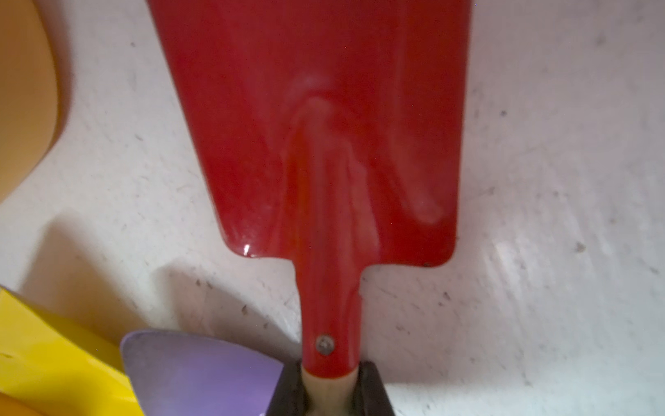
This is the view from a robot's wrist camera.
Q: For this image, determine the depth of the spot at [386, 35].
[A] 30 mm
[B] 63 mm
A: B
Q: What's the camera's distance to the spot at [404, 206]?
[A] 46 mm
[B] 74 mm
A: B
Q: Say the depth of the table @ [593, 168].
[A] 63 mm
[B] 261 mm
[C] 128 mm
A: A
